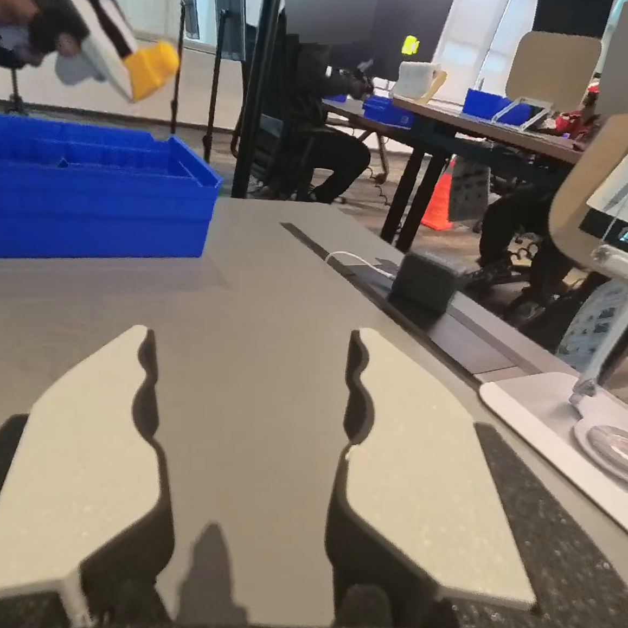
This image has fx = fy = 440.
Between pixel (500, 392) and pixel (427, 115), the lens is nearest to pixel (500, 392).
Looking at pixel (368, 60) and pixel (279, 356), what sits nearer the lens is pixel (279, 356).
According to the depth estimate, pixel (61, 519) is 6.0 cm from the camera.
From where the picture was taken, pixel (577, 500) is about 36.6 cm away.
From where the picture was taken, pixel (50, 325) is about 36.7 cm away.
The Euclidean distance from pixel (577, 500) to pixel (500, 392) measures 12.5 cm.
